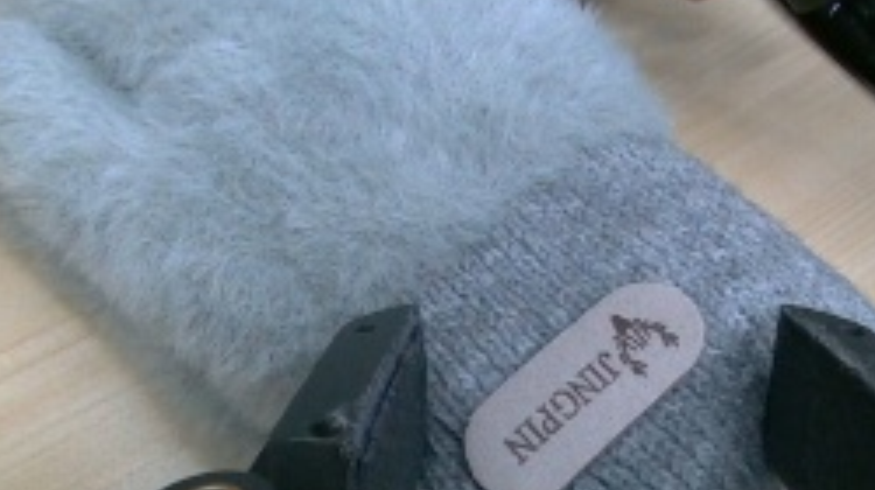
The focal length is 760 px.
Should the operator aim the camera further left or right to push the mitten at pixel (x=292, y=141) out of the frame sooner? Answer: right
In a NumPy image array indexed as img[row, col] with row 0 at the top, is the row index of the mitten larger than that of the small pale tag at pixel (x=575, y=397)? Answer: no
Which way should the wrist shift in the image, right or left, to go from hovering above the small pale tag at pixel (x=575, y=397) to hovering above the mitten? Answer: left
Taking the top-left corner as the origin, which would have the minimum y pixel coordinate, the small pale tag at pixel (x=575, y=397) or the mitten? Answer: the mitten
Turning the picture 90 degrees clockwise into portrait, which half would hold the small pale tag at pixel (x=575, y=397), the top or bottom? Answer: bottom
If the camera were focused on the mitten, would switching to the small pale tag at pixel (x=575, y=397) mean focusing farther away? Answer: no
